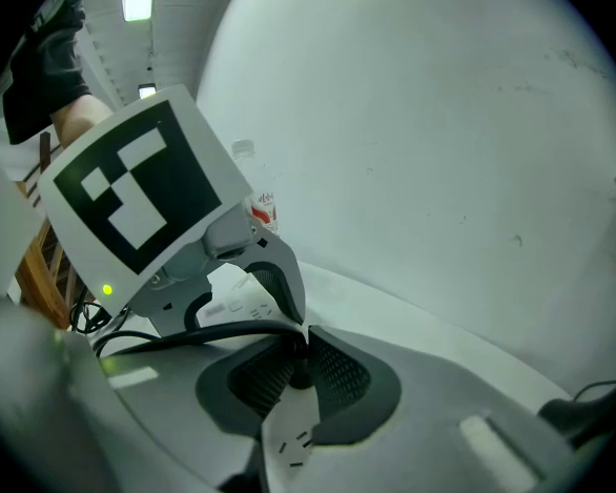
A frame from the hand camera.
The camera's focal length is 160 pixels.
Query: Let me know the depth of the surface at (232, 293). Use meters. A rough figure will do.
Result: 0.20 metres.
Query: What distance separates the surface at (397, 305) from the camera in meters? A rough figure will do.
Result: 0.19 metres.
Query: Estimate depth: the surface at (438, 210). Use meters. A rough figure will do.
Result: 0.14 metres.
